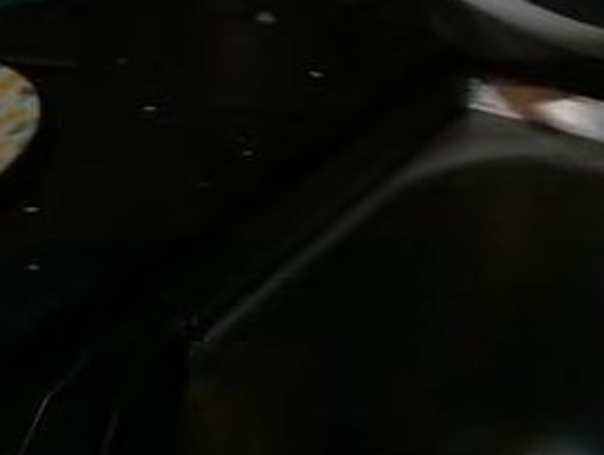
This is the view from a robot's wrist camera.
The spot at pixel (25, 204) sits 0.32 m from the camera.
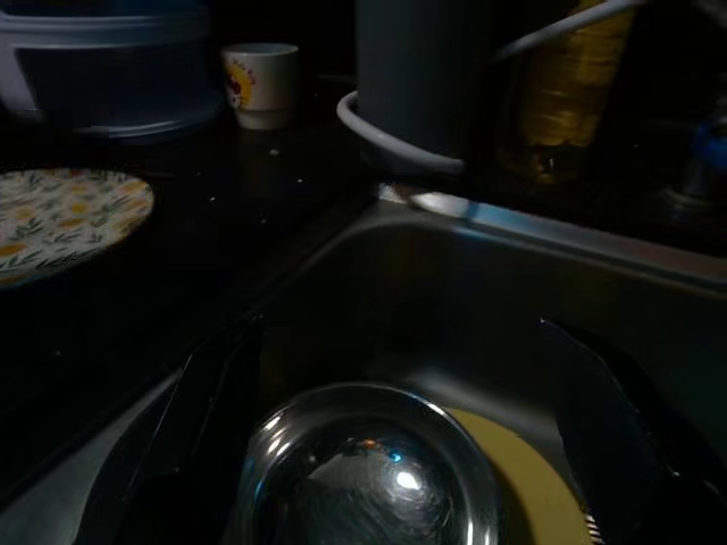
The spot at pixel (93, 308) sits 0.25 m from the camera.
